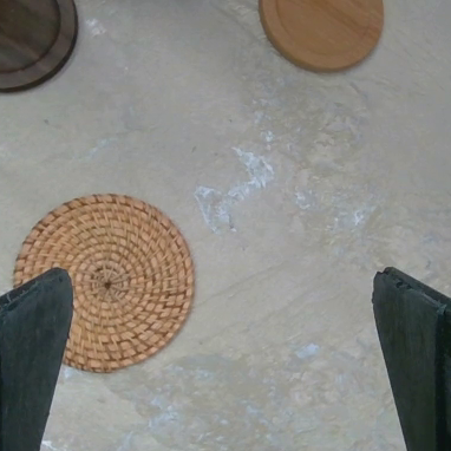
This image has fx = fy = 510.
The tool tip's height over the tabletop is 17.8 cm.
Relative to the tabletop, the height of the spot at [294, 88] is 0.0 cm.
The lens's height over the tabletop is 32.6 cm.
